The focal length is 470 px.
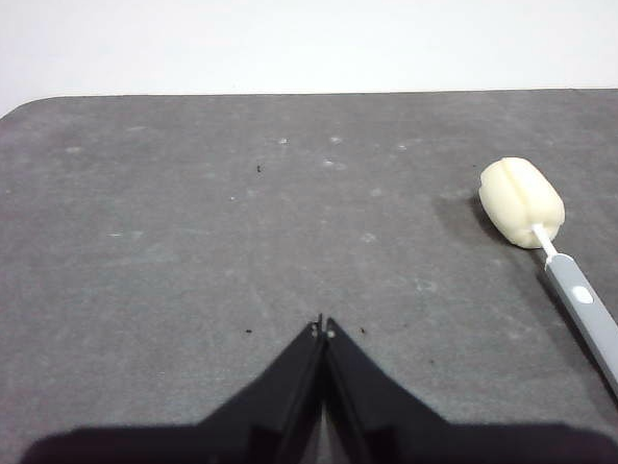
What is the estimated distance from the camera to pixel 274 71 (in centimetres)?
71.1

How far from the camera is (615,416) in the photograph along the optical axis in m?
0.24

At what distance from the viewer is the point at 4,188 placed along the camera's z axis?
0.46 m

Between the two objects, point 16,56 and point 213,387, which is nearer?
point 213,387

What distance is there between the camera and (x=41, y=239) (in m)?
0.38

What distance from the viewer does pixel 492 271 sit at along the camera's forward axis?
350mm

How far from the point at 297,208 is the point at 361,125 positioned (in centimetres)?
23.1

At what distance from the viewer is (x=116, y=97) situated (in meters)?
0.70

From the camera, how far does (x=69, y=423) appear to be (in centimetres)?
24.1

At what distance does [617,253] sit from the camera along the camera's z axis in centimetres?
37.0

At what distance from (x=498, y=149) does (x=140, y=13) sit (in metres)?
0.51

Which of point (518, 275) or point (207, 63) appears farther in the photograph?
point (207, 63)

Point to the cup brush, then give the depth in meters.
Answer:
(549, 253), 0.335 meters

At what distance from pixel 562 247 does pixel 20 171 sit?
1.685 feet

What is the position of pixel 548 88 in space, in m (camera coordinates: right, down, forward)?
(0.386, -0.232, 0.759)

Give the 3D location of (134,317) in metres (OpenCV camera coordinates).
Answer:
(-0.112, 0.055, 0.308)

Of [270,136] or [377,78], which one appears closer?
[270,136]

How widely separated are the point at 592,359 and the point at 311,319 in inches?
6.72
